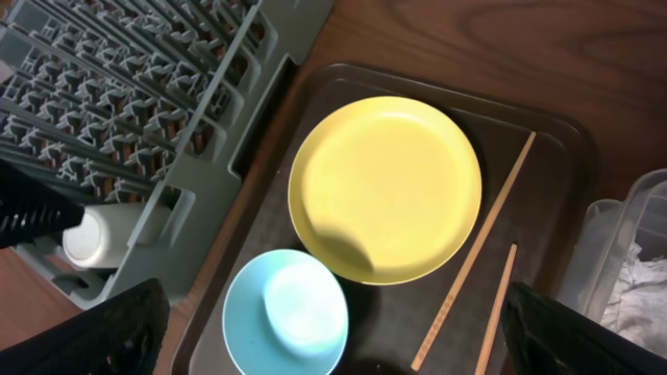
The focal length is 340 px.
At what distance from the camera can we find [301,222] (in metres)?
0.348

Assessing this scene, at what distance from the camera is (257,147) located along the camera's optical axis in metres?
0.401

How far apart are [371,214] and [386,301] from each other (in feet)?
0.275

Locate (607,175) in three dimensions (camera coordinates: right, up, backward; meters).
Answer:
(0.239, 0.009, -0.290)

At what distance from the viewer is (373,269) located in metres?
0.323

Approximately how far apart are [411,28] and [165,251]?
35.5 centimetres

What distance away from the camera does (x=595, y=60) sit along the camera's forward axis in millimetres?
315

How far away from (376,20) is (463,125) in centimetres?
16.8

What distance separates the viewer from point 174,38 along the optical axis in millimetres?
459

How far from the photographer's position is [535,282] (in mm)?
284

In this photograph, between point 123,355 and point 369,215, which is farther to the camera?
point 369,215

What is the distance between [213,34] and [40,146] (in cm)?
30.9

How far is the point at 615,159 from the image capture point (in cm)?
29.1

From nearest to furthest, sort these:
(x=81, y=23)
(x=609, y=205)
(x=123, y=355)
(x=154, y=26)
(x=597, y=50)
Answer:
1. (x=123, y=355)
2. (x=609, y=205)
3. (x=597, y=50)
4. (x=154, y=26)
5. (x=81, y=23)

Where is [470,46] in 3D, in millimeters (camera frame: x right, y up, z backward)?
(148, 147, -355)

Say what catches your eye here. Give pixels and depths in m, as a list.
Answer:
- yellow plate (386, 188): 0.340 m

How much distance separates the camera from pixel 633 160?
0.942ft

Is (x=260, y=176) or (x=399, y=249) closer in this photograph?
(x=399, y=249)
